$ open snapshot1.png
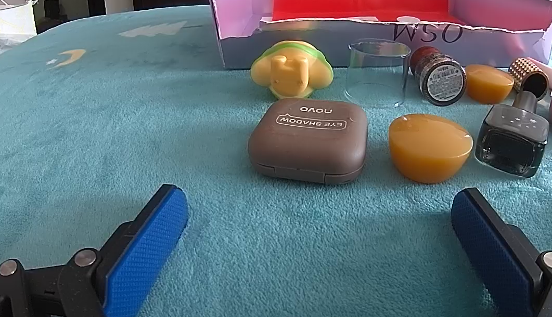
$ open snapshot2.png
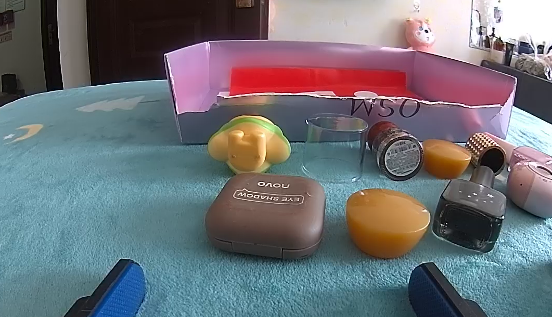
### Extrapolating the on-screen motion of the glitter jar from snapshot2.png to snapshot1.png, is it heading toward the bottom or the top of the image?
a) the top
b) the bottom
a)

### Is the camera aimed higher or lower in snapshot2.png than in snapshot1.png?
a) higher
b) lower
a)

